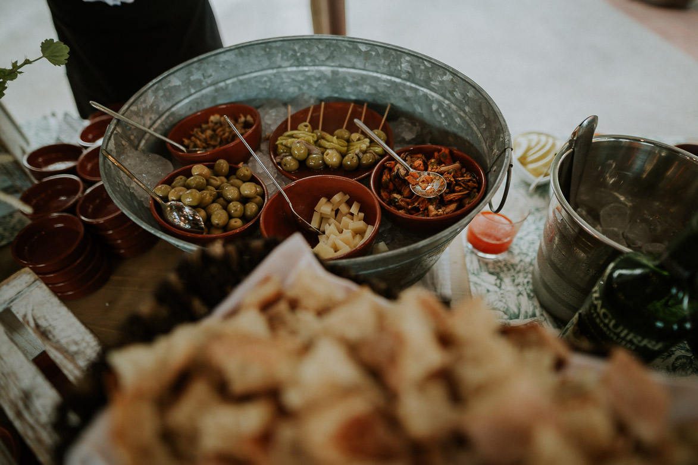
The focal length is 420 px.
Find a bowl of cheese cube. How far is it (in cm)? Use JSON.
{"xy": [326, 214], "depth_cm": 47.1}
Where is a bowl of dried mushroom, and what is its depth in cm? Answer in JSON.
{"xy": [217, 134], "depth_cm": 55.5}
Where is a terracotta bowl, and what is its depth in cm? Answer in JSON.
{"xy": [330, 125], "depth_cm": 60.0}
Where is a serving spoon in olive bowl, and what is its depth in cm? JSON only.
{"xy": [275, 183], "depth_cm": 44.2}
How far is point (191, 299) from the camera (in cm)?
26.6
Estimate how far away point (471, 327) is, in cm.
22.6
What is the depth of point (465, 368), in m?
0.220
